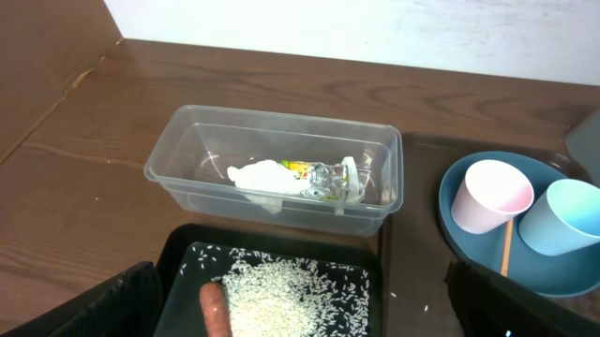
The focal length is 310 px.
With the gripper as reference, the pink cup sits to the right.
The pink cup is at a depth of 38.8 cm.
Compared with the jaws, the brown serving tray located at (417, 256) is off to the right.
Only counting the approach direction, the brown serving tray is forward of the fingertip plane by 24.0 cm.
